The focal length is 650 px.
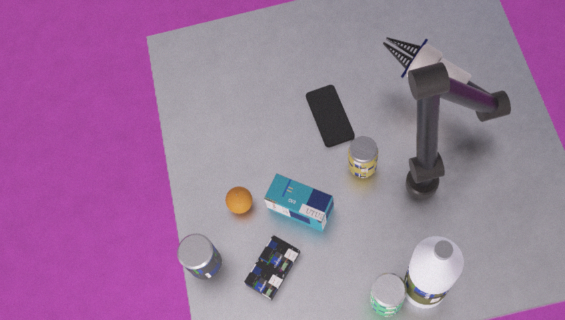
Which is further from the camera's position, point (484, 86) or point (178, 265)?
point (178, 265)

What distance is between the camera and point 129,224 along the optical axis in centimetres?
226.9

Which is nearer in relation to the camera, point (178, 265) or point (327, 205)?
point (327, 205)

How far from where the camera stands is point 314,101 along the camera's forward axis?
1.523 metres

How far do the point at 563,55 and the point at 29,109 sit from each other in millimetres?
2013

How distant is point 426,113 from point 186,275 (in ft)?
2.044

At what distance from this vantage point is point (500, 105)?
52.66 inches

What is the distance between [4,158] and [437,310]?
5.822 ft

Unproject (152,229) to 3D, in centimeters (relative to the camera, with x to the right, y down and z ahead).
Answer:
(-45.5, 24.1, 225.4)

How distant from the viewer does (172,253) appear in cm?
221.3

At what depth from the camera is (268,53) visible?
1.596 m

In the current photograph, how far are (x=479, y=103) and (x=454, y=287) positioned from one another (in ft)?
1.250

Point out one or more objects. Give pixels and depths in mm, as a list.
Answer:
- jar [362,157]: 1362 mm
- bottle [432,271]: 1095 mm
- can [199,256]: 1301 mm

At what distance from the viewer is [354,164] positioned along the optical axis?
4.540 ft

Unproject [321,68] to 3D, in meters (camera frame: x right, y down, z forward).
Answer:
(0.095, -0.222, 1.565)

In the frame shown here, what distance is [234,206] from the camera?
1401 mm

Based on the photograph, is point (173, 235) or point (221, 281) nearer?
point (221, 281)

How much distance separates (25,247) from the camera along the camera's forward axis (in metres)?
2.275
